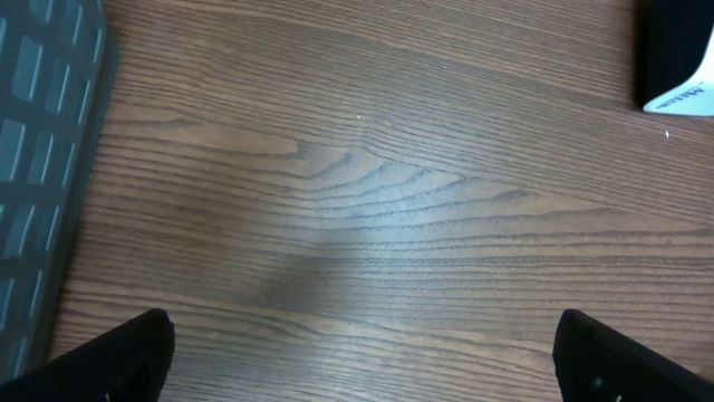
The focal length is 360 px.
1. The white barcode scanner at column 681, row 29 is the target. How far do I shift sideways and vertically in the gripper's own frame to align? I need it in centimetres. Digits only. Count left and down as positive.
-24.5, -6.9
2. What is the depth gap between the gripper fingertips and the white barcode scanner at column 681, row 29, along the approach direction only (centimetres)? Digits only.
23.2
